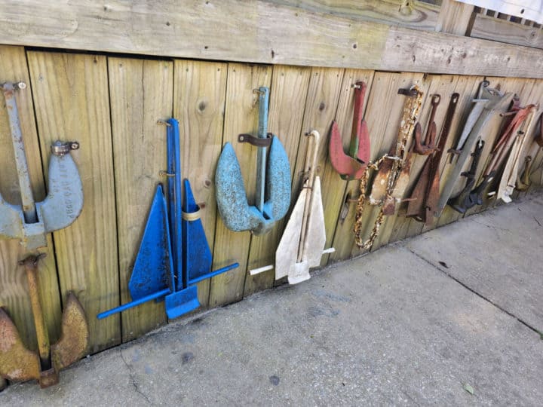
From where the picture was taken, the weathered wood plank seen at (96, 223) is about 1.16 metres away.
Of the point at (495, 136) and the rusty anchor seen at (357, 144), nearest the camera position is the rusty anchor seen at (357, 144).
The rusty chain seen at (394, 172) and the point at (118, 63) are 1.04 metres apart.
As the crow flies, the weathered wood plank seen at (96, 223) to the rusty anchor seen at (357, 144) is 0.82 metres.
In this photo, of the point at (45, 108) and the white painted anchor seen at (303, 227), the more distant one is the white painted anchor seen at (303, 227).
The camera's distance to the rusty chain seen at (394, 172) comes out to 1.71 metres.
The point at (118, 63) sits 1.05 metres from the camera.
